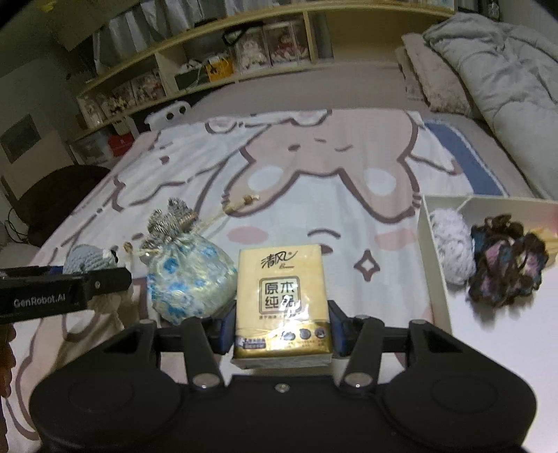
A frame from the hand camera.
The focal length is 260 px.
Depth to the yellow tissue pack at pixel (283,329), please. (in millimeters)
116 mm.

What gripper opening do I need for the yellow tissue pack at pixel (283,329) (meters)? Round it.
0.04 m.

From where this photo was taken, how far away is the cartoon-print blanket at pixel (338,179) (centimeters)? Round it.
34 cm.

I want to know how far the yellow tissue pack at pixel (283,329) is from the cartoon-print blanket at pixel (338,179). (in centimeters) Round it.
27 cm.

